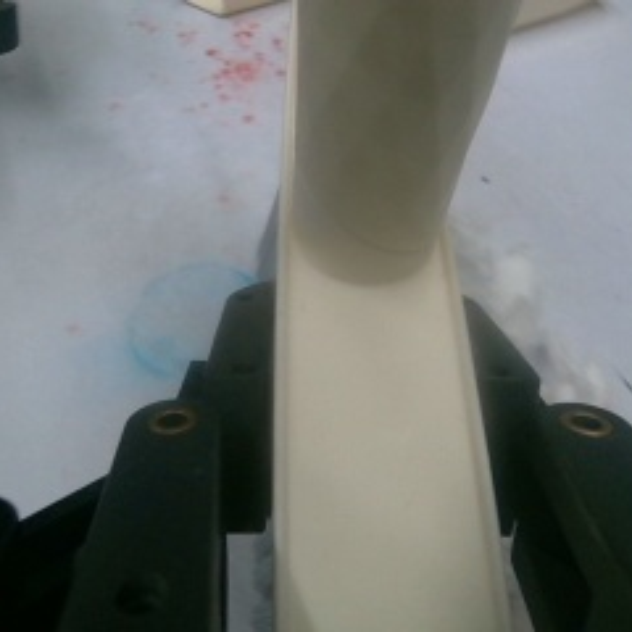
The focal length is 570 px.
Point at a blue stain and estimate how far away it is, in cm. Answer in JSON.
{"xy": [177, 312], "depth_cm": 18.5}
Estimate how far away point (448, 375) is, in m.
0.082
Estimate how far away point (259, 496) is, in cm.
7.6
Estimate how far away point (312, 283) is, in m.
0.092
